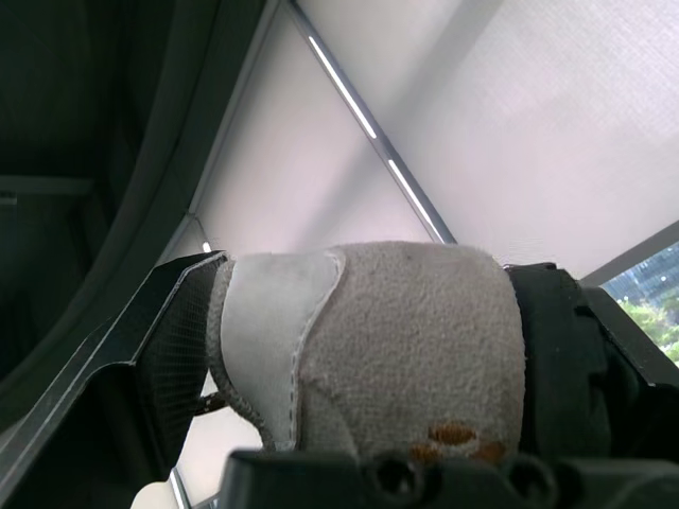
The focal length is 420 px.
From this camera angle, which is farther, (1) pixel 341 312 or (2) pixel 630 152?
(2) pixel 630 152

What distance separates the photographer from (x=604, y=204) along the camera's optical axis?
0.806 meters

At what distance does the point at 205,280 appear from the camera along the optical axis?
3.57 inches

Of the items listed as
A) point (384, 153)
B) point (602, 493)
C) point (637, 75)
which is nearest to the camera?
point (602, 493)

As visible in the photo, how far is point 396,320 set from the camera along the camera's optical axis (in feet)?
0.207

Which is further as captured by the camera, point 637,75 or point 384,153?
point 384,153

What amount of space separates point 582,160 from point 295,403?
0.915 metres

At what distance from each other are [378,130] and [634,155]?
22.28 inches

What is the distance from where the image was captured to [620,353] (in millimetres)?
63

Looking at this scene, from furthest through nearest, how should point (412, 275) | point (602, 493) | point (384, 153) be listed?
point (384, 153) → point (412, 275) → point (602, 493)

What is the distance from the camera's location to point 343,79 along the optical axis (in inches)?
44.22

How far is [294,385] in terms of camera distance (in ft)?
0.203

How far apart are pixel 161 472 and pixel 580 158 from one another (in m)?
0.925

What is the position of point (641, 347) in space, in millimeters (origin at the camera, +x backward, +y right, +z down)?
(-64, 47, 14)

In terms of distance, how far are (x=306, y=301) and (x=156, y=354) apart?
0.026 m

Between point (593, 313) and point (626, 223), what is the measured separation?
88.4 centimetres

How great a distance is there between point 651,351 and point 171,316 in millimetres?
79

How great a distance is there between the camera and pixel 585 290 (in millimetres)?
74

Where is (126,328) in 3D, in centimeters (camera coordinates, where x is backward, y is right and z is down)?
(-6.7, -3.5, 1.2)

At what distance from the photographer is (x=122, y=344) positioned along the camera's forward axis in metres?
0.064

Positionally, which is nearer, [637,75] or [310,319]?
[310,319]

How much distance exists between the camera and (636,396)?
0.060 metres

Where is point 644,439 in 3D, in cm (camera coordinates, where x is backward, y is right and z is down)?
(-6.1, 4.5, 2.7)
